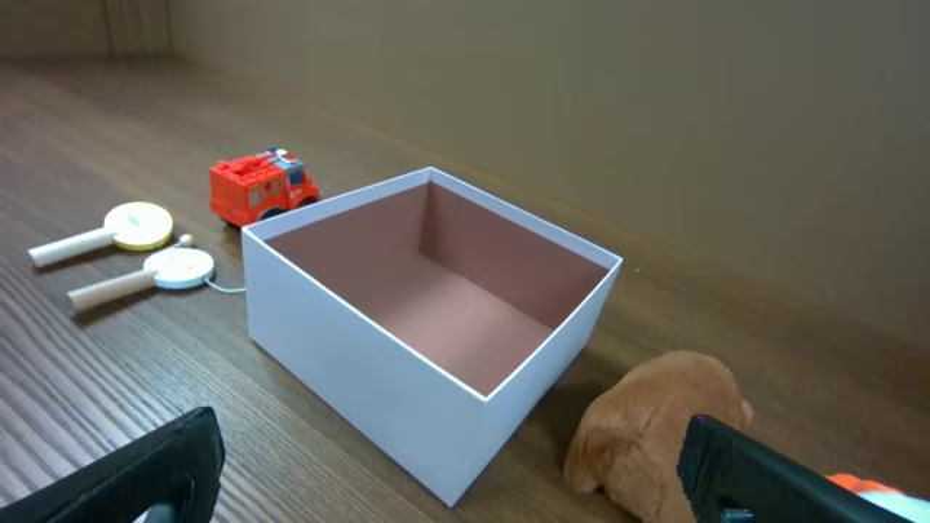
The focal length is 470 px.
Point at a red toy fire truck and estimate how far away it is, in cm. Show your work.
Pixel: (263, 186)
Endpoints: (209, 202), (304, 169)
Span in pixels = sqrt((304 - 209)^2 + (202 - 169)^2) = 101 px
Physical span: about 8.8 cm
Depth = focal length * physical span / span in pixels = 470 * 8.8 / 101 = 41.0 cm
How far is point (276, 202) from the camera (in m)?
0.431
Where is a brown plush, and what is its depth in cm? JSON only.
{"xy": [661, 438], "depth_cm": 25.3}
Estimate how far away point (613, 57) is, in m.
0.553
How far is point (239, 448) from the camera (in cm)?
27.2
